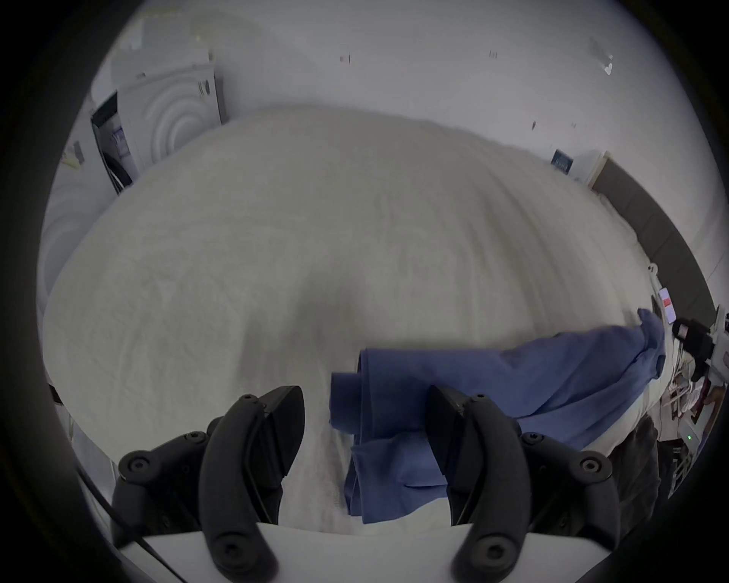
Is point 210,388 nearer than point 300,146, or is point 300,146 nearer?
point 210,388

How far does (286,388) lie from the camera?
107 mm

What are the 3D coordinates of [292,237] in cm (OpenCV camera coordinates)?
(-7.6, -5.8, 21.5)

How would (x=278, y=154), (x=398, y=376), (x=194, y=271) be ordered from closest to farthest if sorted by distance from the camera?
(x=398, y=376) < (x=194, y=271) < (x=278, y=154)

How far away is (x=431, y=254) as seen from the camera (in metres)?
0.221

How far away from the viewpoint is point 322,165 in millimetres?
308

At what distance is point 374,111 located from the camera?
765 mm

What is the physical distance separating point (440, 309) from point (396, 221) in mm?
120

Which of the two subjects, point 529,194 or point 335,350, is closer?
point 335,350

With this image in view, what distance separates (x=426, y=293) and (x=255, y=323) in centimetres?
15.2

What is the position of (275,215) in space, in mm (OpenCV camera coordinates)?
(-108, -93, 234)

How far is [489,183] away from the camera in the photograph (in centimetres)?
35.6

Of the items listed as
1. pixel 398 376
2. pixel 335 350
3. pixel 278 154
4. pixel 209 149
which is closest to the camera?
pixel 398 376

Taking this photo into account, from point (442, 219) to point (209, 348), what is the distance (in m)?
0.292

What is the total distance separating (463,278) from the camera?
0.682 feet

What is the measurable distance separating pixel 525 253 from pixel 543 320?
107 millimetres

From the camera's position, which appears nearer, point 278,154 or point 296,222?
point 296,222

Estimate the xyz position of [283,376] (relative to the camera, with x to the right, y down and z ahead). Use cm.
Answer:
(-5.9, 6.2, 14.3)

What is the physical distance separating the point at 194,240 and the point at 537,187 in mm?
757

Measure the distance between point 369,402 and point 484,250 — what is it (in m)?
0.219

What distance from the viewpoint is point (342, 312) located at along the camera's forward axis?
0.175 meters

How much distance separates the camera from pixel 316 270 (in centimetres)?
19.5

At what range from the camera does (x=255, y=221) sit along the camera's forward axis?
0.741ft
